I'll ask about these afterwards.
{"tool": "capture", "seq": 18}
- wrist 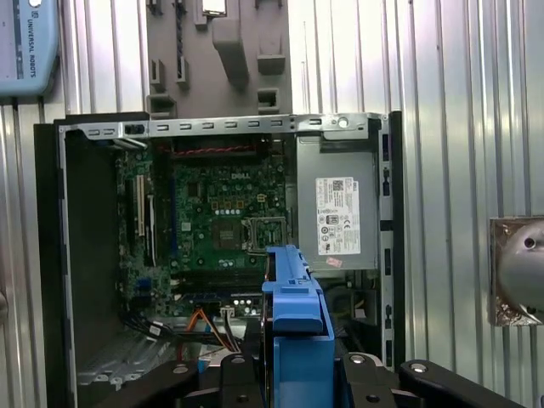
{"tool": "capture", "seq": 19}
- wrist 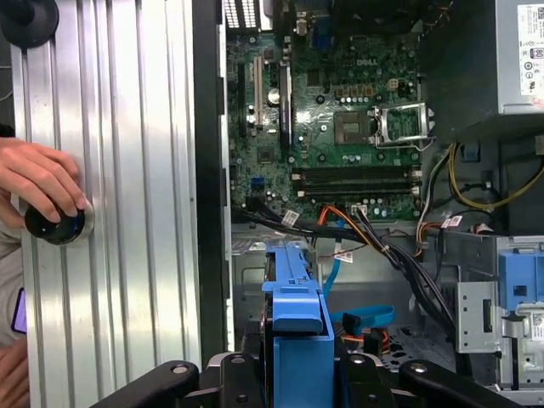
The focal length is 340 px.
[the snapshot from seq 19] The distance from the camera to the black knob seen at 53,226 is 40 centimetres.
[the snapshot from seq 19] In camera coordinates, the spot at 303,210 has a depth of 42 centimetres.
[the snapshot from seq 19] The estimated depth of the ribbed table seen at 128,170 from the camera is 45 centimetres.
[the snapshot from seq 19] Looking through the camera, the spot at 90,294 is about 45 centimetres away.
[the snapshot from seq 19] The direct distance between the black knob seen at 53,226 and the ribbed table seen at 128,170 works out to 11 centimetres.
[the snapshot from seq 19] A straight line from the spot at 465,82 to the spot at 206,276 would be 31 centimetres long.
